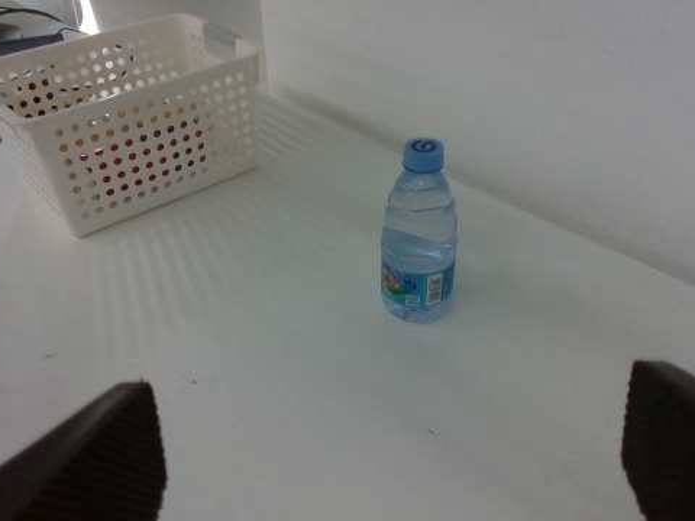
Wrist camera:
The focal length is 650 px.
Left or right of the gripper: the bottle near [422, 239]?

Right

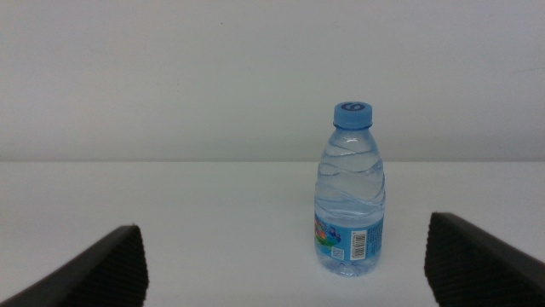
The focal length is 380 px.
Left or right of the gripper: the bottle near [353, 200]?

Right

